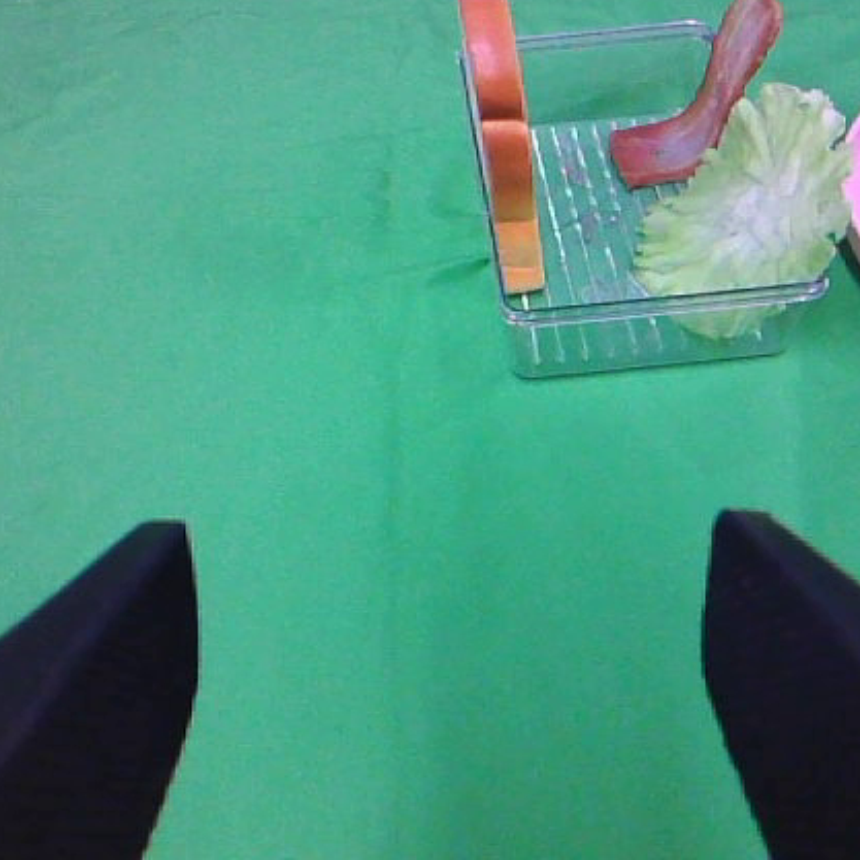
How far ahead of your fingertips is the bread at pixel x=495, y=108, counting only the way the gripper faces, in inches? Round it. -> 12 inches
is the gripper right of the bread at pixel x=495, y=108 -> nope
